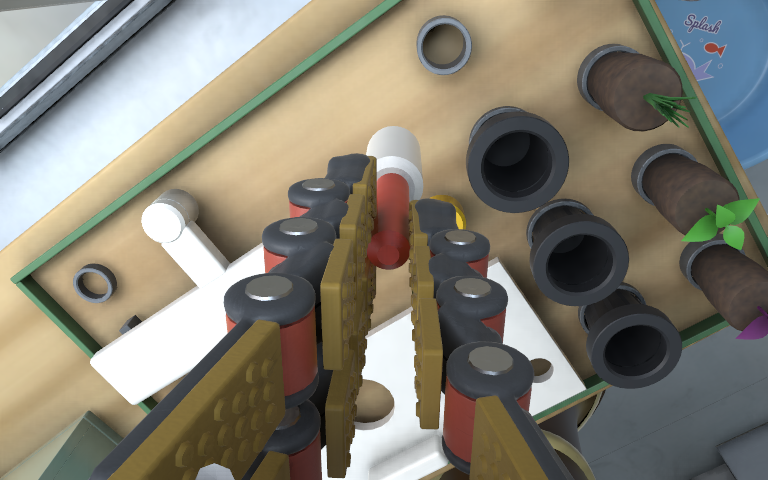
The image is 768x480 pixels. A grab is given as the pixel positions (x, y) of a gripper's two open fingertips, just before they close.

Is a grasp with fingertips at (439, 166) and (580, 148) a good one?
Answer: Yes

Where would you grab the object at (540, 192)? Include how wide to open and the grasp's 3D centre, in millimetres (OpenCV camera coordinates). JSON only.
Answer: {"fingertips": [[450, 181], [570, 115]], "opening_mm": 74, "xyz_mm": [70, -51, 349]}

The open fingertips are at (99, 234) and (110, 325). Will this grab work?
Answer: No

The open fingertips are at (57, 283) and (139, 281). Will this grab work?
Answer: Yes

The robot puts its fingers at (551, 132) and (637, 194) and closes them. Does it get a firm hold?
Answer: No

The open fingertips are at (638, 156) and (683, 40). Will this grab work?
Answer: Yes

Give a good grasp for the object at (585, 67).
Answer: [[607, 139], [703, 49]]

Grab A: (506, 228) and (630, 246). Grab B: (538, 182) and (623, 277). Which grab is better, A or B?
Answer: A

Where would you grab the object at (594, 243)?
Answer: [[493, 233], [637, 260]]

